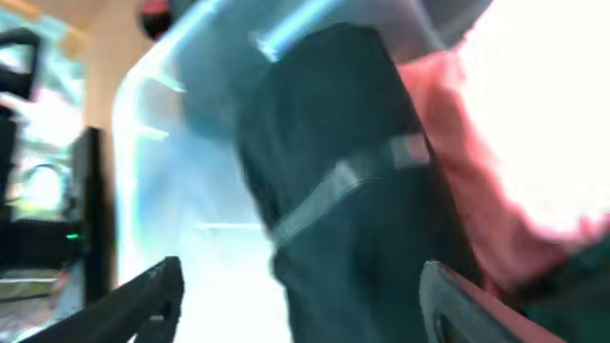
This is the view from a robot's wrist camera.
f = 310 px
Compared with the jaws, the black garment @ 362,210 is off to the right.
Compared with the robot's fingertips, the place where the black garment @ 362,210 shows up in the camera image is higher.
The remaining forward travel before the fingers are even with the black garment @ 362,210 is 4.1 centimeters.
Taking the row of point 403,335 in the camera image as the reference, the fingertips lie above it.
